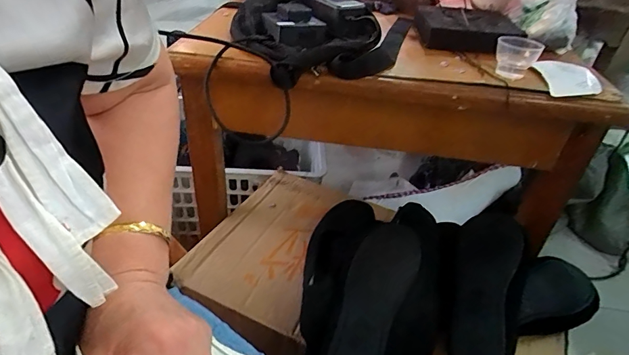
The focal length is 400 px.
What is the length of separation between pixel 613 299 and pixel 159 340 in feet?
3.669

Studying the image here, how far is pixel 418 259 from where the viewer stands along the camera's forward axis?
0.534 metres

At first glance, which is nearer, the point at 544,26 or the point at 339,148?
the point at 544,26

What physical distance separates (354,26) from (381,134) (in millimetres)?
167

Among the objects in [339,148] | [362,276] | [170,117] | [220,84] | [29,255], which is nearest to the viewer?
[29,255]

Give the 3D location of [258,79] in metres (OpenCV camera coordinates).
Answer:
(-0.075, -0.131, 0.528)

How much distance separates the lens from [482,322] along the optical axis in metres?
0.485

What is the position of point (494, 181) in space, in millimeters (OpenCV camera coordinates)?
(475, 10, 1045)

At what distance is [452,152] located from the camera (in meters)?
0.580

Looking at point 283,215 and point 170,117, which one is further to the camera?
point 283,215

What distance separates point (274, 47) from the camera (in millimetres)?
540

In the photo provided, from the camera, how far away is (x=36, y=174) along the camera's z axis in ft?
0.565

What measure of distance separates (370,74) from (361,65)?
0.054ft

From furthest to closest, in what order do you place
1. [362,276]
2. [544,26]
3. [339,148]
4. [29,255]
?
[339,148] → [544,26] → [362,276] → [29,255]

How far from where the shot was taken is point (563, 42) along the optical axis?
24.55 inches

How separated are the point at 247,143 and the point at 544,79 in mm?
654

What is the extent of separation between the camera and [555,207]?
114.5cm

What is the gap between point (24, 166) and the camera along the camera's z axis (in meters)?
0.168

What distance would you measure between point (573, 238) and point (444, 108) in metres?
0.886

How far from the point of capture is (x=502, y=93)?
0.514m

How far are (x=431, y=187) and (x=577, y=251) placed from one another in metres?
0.459

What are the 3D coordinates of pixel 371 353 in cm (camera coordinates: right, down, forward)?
(6.4, 19.6, 44.1)

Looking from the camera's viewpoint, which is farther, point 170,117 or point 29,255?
point 170,117
